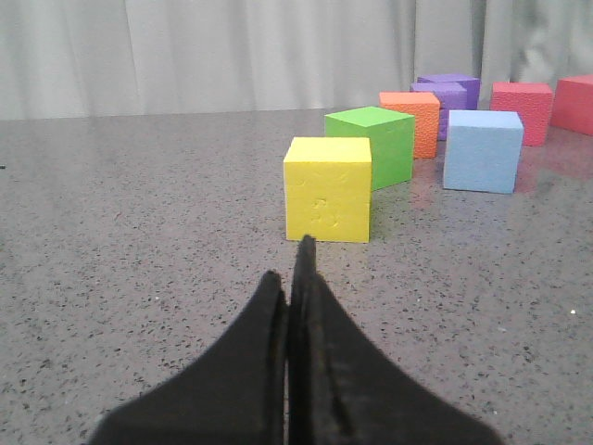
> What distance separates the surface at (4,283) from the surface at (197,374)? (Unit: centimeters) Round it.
approximately 28 cm
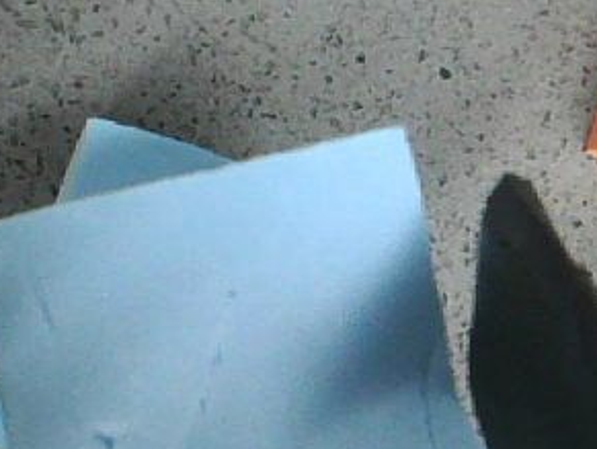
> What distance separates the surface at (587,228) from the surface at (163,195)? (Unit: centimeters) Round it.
approximately 17 cm
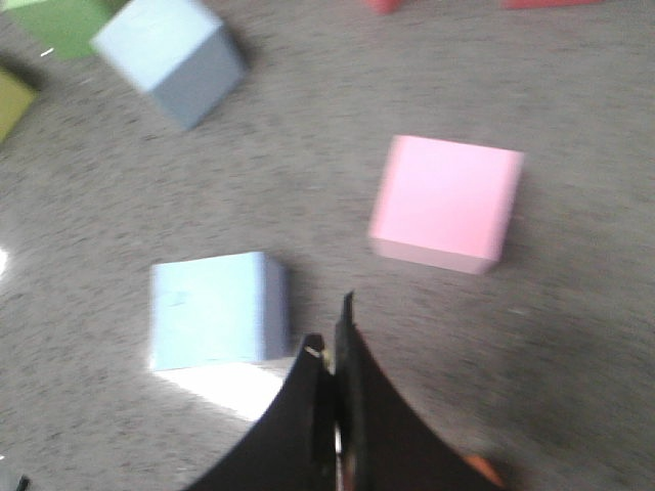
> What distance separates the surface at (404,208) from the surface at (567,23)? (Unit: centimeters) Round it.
approximately 19 cm
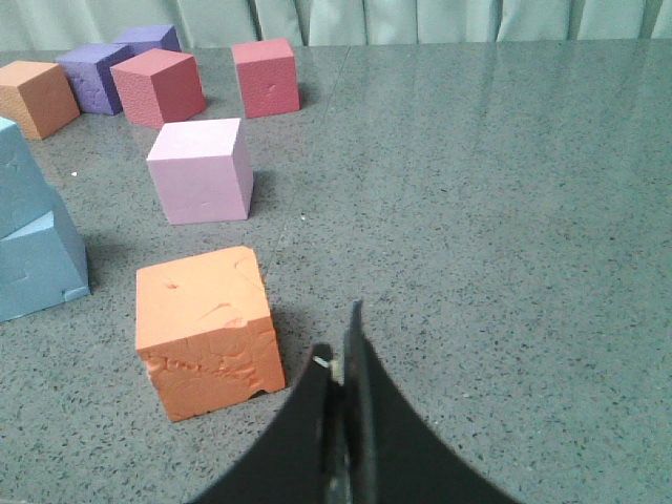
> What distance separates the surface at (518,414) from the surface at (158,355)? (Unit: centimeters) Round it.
approximately 18 cm
